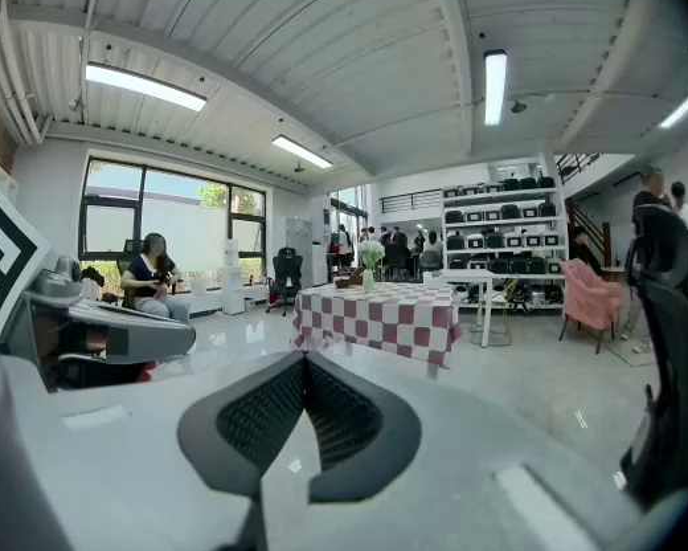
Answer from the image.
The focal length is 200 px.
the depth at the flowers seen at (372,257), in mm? Roughly 1077 mm.
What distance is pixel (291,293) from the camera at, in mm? Roughly 3219 mm.
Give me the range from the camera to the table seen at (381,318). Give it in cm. Roughly 90.0 cm.
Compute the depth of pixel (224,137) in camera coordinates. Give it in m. Roughly 2.230 m.
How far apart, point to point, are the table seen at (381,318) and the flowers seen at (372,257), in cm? Roughly 33.7 cm.
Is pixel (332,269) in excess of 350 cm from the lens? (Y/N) Y.
